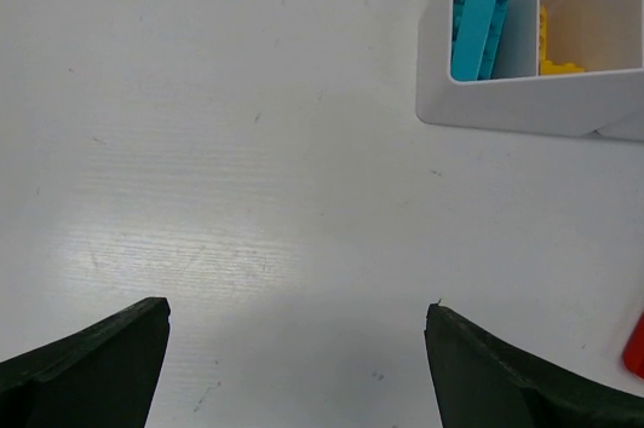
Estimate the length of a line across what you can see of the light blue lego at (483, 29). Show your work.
Actual size ≈ 3.3 cm
Edge pixels: (453, 29), (502, 30)
Size in the image = √((502 − 453)² + (30 − 29)²) = 49 px
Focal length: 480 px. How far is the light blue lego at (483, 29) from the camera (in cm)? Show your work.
Distance from the camera = focal length × actual size / size in the image = 480 × 3.3 / 49 = 32.3 cm
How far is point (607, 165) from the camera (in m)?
0.38
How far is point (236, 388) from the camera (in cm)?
34.2
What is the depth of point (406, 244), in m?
0.36
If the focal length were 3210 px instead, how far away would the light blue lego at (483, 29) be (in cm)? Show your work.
Distance from the camera = focal length × actual size / size in the image = 3210 × 3.3 / 49 = 216.2 cm
